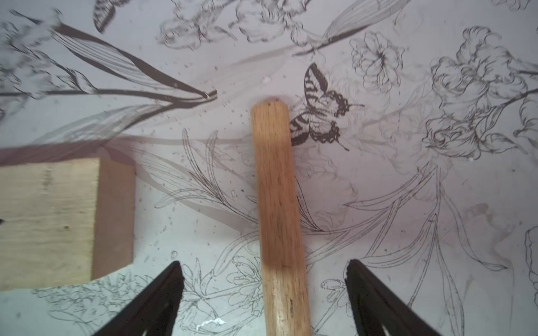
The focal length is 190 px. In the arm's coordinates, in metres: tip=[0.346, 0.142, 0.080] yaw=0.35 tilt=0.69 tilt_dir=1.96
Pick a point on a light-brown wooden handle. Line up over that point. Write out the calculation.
Light-brown wooden handle: pixel (281, 240)
Where the gripper would land: (267, 252)
Error right in the image: about 0.010 m
Error up in the image: about 0.008 m
Image right, in the arm's axes = (cos(yaw), sin(yaw)) = (cos(0.35), sin(0.35)) = (0.939, 0.343)
Image up, in the arm's axes = (-sin(yaw), cos(yaw)) = (-0.343, 0.939)
Move = error right * image right + error up * image up = 0.010 * (0.939, 0.343) + 0.008 * (-0.343, 0.939) = (0.007, 0.011) m
Target = tip + move = (0.346, 0.142) + (0.007, 0.011) = (0.353, 0.153) m
Distance to move = sqrt(0.007^2 + 0.011^2) = 0.013 m
Lined up already (within 0.02 m)? 0.013 < 0.02, so yes
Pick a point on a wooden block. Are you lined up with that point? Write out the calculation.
Wooden block: pixel (68, 203)
Where the gripper would land: (267, 252)
Error right in the image: about -0.140 m
Error up in the image: about 0.032 m
Image right, in the arm's axes = (cos(yaw), sin(yaw)) = (cos(0.35), sin(0.35)) = (0.939, 0.343)
Image up, in the arm's axes = (-sin(yaw), cos(yaw)) = (-0.343, 0.939)
Move = error right * image right + error up * image up = -0.140 * (0.939, 0.343) + 0.032 * (-0.343, 0.939) = (-0.142, -0.018) m
Target = tip + move = (0.346, 0.142) + (-0.142, -0.018) = (0.204, 0.124) m
Distance to move = sqrt((-0.142)^2 + (-0.018)^2) = 0.143 m
Lined up (within 0.02 m)? 0.143 >= 0.02, so no
